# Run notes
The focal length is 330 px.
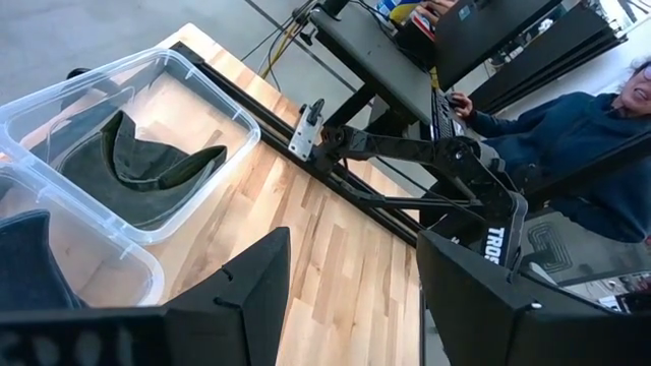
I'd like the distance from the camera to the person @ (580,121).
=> Around 111.7 cm
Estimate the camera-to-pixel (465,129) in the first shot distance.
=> Around 139.1 cm
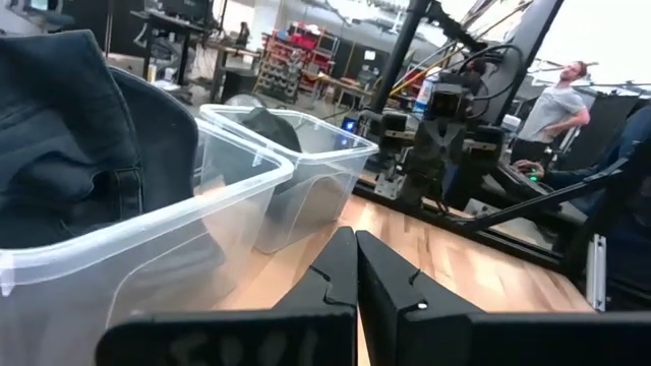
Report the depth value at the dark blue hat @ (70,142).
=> Around 23.2 cm
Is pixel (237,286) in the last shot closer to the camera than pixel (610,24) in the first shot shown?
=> Yes
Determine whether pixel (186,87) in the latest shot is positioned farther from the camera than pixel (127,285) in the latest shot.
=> Yes
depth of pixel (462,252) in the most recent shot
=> Around 63.1 cm
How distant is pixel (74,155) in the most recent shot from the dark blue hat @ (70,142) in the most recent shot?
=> Around 0.9 cm
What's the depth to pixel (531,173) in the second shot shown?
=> Around 138.2 cm
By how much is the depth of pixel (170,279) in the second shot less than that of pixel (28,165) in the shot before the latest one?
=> 4.4 cm
